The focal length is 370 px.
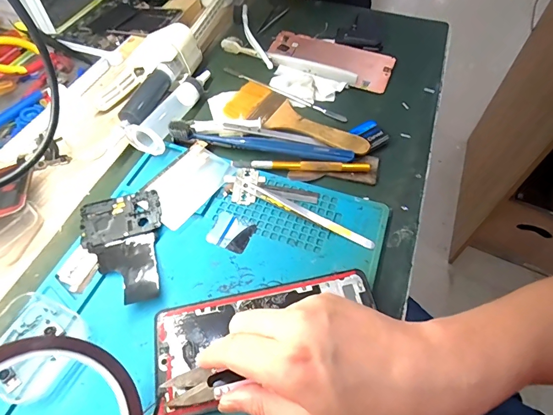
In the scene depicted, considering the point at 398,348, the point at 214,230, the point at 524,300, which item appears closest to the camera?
the point at 398,348

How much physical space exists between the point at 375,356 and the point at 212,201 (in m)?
0.204

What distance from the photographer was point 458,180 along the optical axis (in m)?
1.407

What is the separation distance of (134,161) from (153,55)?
13.7cm

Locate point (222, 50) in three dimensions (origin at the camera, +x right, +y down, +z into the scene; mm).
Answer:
(-71, -207, 482)

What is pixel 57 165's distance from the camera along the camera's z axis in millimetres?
376

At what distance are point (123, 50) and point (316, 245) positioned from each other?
1.187ft

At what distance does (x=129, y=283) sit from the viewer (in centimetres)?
29.0

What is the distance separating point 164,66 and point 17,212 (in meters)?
0.211

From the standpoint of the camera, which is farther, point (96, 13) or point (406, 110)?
point (96, 13)

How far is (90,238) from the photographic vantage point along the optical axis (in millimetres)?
315

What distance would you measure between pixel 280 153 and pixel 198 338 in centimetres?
19.1

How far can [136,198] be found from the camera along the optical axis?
0.337m

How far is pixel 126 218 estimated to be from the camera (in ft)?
1.068

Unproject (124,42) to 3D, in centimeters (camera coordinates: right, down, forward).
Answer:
(-19.7, -21.4, 47.4)

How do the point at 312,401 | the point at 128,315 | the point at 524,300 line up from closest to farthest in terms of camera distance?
the point at 312,401 < the point at 524,300 < the point at 128,315

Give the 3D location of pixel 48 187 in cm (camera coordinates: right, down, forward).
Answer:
(-22.5, -2.0, 36.1)

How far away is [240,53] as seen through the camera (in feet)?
1.571

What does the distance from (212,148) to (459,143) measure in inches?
52.19

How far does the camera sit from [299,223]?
331 mm

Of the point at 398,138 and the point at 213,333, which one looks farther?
the point at 398,138

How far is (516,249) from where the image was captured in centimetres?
109.0

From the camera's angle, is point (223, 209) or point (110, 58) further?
point (110, 58)
